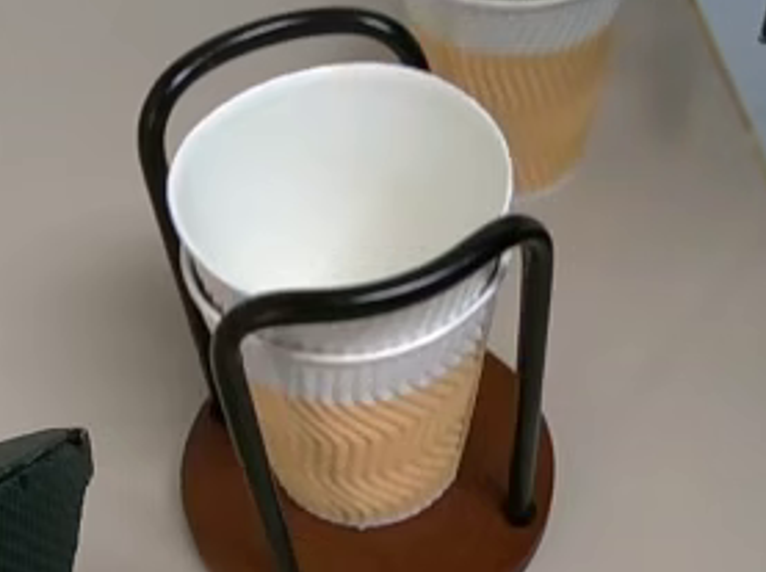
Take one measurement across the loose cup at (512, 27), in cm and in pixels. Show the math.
True size ≈ 6.4 cm
Edge pixels: (405, 3), (610, 49)
Size in the image = sqrt((610 - 405)^2 + (49 - 3)^2) = 210 px
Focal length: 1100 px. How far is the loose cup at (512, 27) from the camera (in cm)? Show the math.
Depth = focal length * true size / size in the image = 1100 * 6.4 / 210 = 33.5 cm
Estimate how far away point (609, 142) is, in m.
0.38
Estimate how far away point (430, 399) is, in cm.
23.9
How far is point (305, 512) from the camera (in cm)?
28.9
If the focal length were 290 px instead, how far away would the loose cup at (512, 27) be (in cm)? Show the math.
Depth = focal length * true size / size in the image = 290 * 6.4 / 210 = 8.8 cm
